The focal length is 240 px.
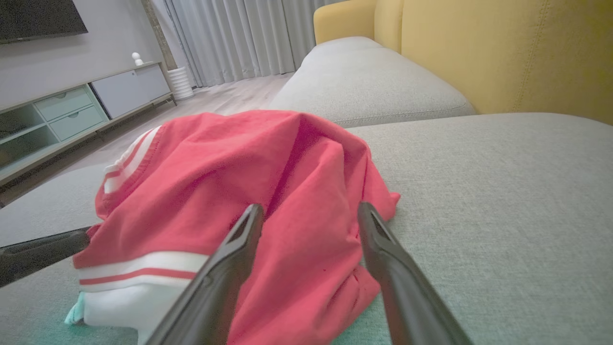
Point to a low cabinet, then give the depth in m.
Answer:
(72,109), 1.723 m

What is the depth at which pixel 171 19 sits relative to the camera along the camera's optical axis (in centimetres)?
324.6

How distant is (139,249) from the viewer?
0.140 m

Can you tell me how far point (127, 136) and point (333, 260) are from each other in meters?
2.595

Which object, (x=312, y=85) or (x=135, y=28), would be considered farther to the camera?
(x=135, y=28)

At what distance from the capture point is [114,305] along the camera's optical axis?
13.2 cm

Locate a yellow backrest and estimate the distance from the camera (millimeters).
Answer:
(503, 52), 463 millimeters

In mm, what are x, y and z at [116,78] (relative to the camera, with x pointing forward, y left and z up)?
(2054, 1714, 1015)

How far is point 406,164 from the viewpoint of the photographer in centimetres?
26.5

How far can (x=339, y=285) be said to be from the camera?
0.136m

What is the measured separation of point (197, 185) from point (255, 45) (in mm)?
3873

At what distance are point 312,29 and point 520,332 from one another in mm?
3803

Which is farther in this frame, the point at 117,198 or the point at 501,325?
the point at 117,198

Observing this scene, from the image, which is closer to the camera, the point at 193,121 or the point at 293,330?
the point at 293,330

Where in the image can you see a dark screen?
(38,19)

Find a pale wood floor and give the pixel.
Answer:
(225, 97)

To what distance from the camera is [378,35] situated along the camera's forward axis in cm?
199.6

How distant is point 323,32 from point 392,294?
2.902m

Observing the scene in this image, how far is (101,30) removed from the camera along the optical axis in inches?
89.91

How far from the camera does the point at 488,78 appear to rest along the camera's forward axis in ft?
1.683

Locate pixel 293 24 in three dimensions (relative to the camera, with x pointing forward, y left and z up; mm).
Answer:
(3160, 180, 2266)
